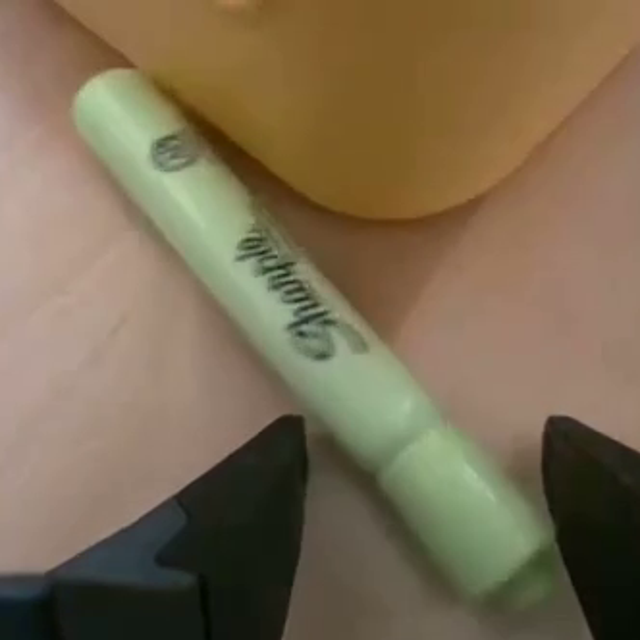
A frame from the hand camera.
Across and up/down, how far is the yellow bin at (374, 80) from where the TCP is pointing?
0.8 cm left / 6.0 cm up

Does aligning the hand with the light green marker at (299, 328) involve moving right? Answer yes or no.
no

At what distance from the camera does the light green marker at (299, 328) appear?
10.3 cm

